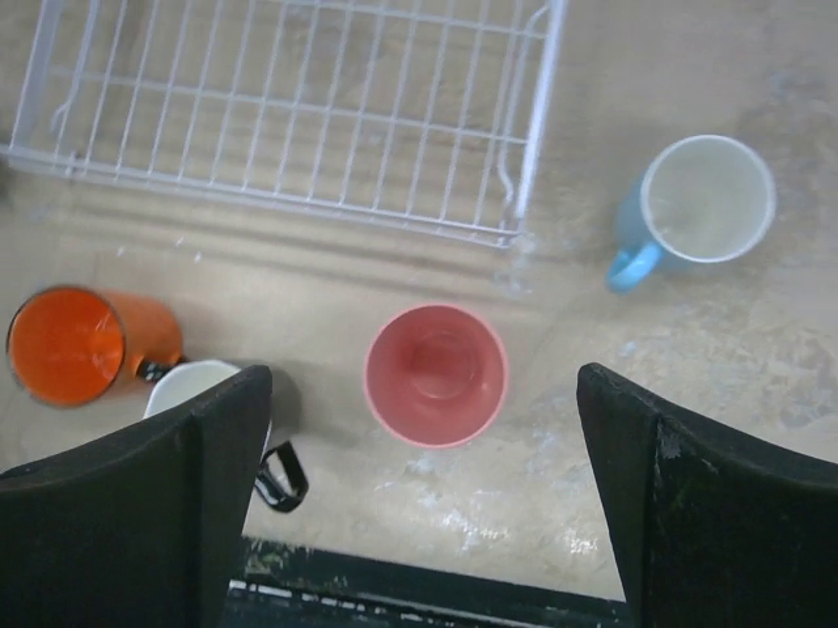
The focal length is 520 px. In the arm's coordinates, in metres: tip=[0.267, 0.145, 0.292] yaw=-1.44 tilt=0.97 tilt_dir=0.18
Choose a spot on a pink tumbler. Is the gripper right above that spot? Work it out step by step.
Pink tumbler: at (437, 372)
Spot straight below the gripper: (450, 366)
Error right in the picture ≈ -0.011 m
Error up in the picture ≈ -0.005 m
Picture right, in the arm's axes = (cos(yaw), sin(yaw)) = (cos(-1.44), sin(-1.44)) = (0.130, -0.991)
Picture up, in the arm's axes = (-sin(yaw), cos(yaw)) = (0.991, 0.130)
Move = error right × picture right + error up × picture up = -0.011 × (0.130, -0.991) + (-0.005) × (0.991, 0.130) = (-0.006, 0.010) m
New position = tip + move = (0.267, 0.145) + (-0.006, 0.010) = (0.261, 0.155) m
Length of the move = √((-0.006)² + 0.010²) = 0.012 m
Lined up (within 0.02 m)? 0.012 < 0.02, so yes
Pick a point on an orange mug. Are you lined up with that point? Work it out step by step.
Orange mug: at (80, 340)
Spot straight below the gripper: (450, 366)
Error right in the picture ≈ -0.302 m
Error up in the picture ≈ 0.022 m
Picture right, in the arm's axes = (cos(yaw), sin(yaw)) = (cos(-1.44), sin(-1.44)) = (0.130, -0.991)
Picture up, in the arm's axes = (-sin(yaw), cos(yaw)) = (0.991, 0.130)
Move = error right × picture right + error up × picture up = -0.302 × (0.130, -0.991) + 0.022 × (0.991, 0.130) = (-0.017, 0.302) m
New position = tip + move = (0.267, 0.145) + (-0.017, 0.302) = (0.250, 0.447) m
Length of the move = √((-0.017)² + 0.302²) = 0.302 m
Lined up (within 0.02 m)? 0.302 ≥ 0.02, so no
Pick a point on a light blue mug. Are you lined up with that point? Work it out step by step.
Light blue mug: at (702, 206)
Spot straight below the gripper: (450, 366)
Error right in the picture ≈ 0.202 m
Error up in the picture ≈ 0.127 m
Picture right, in the arm's axes = (cos(yaw), sin(yaw)) = (cos(-1.44), sin(-1.44)) = (0.130, -0.991)
Picture up, in the arm's axes = (-sin(yaw), cos(yaw)) = (0.991, 0.130)
Move = error right × picture right + error up × picture up = 0.202 × (0.130, -0.991) + 0.127 × (0.991, 0.130) = (0.152, -0.184) m
New position = tip + move = (0.267, 0.145) + (0.152, -0.184) = (0.419, -0.039) m
Length of the move = √(0.152² + (-0.184)²) = 0.239 m
Lined up (within 0.02 m)? 0.239 ≥ 0.02, so no
